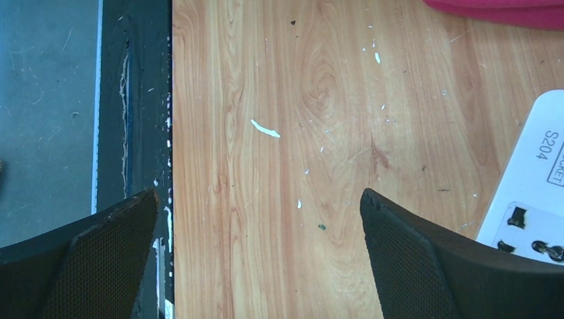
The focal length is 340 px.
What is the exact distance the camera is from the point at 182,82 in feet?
1.13

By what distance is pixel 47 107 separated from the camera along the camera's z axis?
1.541 ft

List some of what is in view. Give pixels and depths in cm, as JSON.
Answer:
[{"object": "white USB power strip", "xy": [560, 186], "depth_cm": 16.7}]

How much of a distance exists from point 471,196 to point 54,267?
0.22m

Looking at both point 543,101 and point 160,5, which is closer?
point 543,101

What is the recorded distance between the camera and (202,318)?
29.6 centimetres

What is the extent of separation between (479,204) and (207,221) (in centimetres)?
21.5

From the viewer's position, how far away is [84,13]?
45.2 centimetres

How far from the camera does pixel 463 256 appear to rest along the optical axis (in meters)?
0.08

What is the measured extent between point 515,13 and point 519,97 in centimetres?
4.9

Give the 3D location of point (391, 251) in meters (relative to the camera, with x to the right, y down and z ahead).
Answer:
(0.036, 0.030, 0.110)

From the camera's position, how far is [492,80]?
0.697 feet

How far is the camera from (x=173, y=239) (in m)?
0.32

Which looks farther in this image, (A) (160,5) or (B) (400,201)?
(A) (160,5)

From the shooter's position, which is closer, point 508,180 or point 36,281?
point 36,281

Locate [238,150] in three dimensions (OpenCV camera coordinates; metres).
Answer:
(-0.039, -0.008, 0.300)

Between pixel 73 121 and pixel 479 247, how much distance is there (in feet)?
1.57

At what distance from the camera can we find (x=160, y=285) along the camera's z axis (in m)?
0.33
